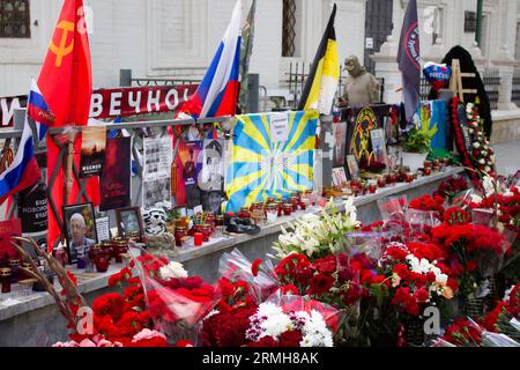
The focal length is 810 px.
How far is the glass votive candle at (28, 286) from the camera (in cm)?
494.1
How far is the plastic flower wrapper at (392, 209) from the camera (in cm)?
566.0
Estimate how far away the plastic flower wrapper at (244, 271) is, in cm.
403.9
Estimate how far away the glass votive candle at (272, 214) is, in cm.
741.4
